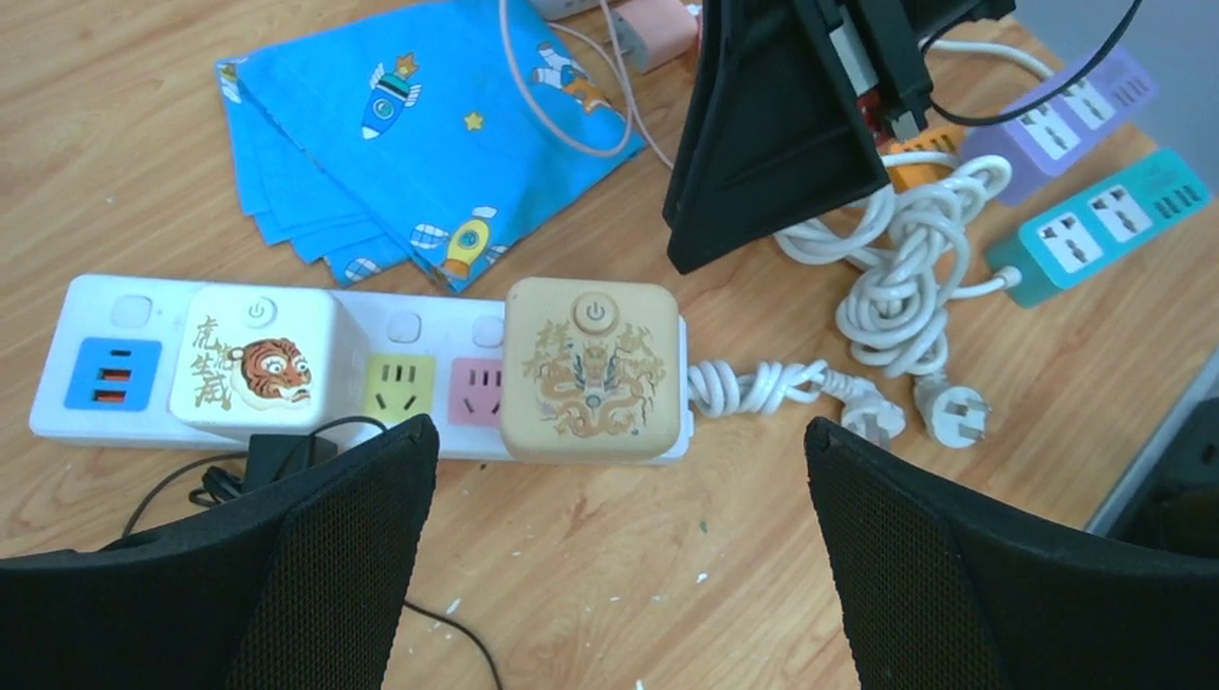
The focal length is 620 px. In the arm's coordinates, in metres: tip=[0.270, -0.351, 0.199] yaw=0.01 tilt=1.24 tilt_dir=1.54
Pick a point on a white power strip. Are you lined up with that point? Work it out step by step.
White power strip: at (145, 365)
Where the gripper would land, going straight down: (598, 465)
Error right in the image ~ -0.202 m
Error up in the image ~ 0.054 m
Image right, in the arm's axes = (cos(yaw), sin(yaw)) = (cos(0.01), sin(0.01)) = (1.000, 0.010)
Image up, in the arm's axes = (-sin(yaw), cos(yaw)) = (-0.010, 1.000)
Move = error right * image right + error up * image up = -0.202 * (1.000, 0.010) + 0.054 * (-0.010, 1.000) = (-0.203, 0.052) m
Goal = tip + move = (0.270, -0.351) + (-0.203, 0.052) = (0.067, -0.299) m
Length of the move = sqrt((-0.203)**2 + 0.052**2) = 0.210 m
Lined up (within 0.02 m)? 0.210 >= 0.02, so no
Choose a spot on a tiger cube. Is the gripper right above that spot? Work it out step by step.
Tiger cube: at (272, 355)
Where the gripper would land, going straight down: (598, 465)
Error right in the image ~ -0.123 m
Error up in the image ~ 0.044 m
Image right, in the arm's axes = (cos(yaw), sin(yaw)) = (cos(0.01), sin(0.01)) = (1.000, 0.010)
Image up, in the arm's axes = (-sin(yaw), cos(yaw)) = (-0.010, 1.000)
Move = error right * image right + error up * image up = -0.123 * (1.000, 0.010) + 0.044 * (-0.010, 1.000) = (-0.123, 0.043) m
Goal = tip + move = (0.270, -0.351) + (-0.123, 0.043) = (0.147, -0.308) m
Length of the move = sqrt((-0.123)**2 + 0.043**2) = 0.130 m
Lined up (within 0.02 m)? 0.130 >= 0.02, so no
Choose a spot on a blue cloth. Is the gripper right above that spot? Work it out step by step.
Blue cloth: at (408, 166)
Where the gripper would land, going straight down: (598, 465)
Error right in the image ~ -0.104 m
Error up in the image ~ 0.185 m
Image right, in the arm's axes = (cos(yaw), sin(yaw)) = (cos(0.01), sin(0.01)) = (1.000, 0.010)
Image up, in the arm's axes = (-sin(yaw), cos(yaw)) = (-0.010, 1.000)
Move = error right * image right + error up * image up = -0.104 * (1.000, 0.010) + 0.185 * (-0.010, 1.000) = (-0.106, 0.184) m
Goal = tip + move = (0.270, -0.351) + (-0.106, 0.184) = (0.164, -0.167) m
Length of the move = sqrt((-0.106)**2 + 0.184**2) = 0.212 m
Lined up (within 0.02 m)? 0.212 >= 0.02, so no
